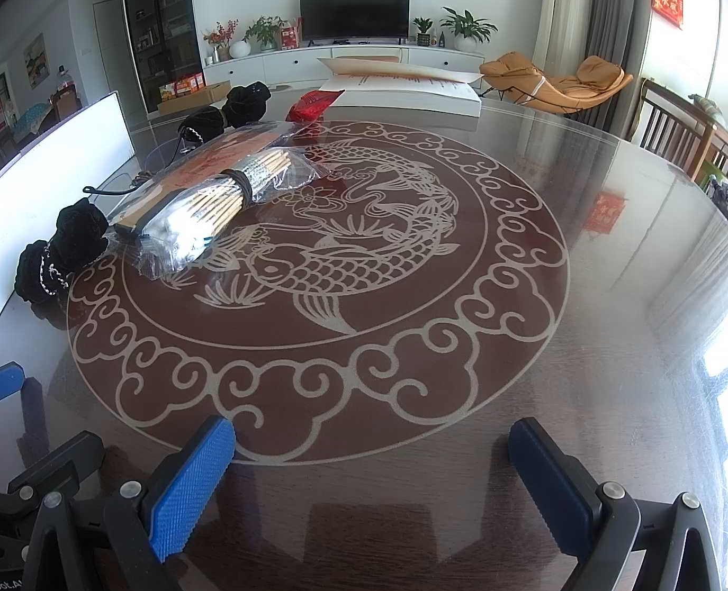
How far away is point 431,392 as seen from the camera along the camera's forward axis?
0.390 feet

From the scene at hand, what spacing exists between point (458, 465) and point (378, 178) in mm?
191

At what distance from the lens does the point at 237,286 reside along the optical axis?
157 millimetres

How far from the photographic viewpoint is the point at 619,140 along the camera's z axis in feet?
1.260

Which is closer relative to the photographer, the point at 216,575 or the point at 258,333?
the point at 216,575

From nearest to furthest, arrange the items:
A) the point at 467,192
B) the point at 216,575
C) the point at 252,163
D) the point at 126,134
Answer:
the point at 216,575, the point at 252,163, the point at 467,192, the point at 126,134

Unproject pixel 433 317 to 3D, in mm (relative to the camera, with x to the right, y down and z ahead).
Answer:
(31, 10, 142)

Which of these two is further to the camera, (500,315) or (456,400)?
(500,315)

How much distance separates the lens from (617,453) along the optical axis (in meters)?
0.094

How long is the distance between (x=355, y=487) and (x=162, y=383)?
0.094 m

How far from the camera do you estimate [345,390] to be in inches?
4.73

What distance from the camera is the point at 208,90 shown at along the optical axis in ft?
6.863

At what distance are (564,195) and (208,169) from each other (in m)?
0.288

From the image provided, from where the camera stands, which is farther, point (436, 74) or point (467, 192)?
point (436, 74)

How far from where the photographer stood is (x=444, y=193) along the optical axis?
0.693 feet

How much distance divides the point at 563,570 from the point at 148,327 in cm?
21.4

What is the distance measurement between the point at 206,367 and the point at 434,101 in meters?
0.372

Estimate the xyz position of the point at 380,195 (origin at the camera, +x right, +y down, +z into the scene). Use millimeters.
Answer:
(11, -66, 208)

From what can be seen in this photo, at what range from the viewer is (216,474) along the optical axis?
0.278ft

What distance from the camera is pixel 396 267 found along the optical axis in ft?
0.534

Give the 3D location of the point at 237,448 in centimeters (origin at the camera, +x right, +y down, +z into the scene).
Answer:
(-4.7, 5.5, 10.4)

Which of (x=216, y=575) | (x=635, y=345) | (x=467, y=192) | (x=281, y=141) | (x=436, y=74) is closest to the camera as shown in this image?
(x=216, y=575)

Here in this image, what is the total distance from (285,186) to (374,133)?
13.3 centimetres
